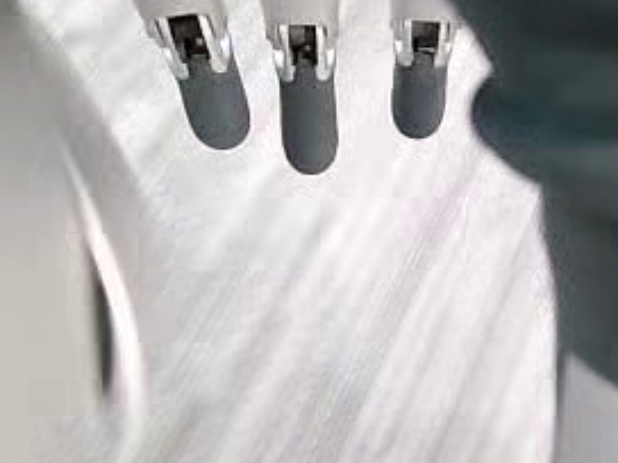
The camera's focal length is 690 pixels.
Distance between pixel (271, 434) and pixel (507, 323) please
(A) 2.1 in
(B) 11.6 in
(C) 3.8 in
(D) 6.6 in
B
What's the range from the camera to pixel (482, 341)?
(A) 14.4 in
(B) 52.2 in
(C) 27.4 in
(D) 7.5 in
C
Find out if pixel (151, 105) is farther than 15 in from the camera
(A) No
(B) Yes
B
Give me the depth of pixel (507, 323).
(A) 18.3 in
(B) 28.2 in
B
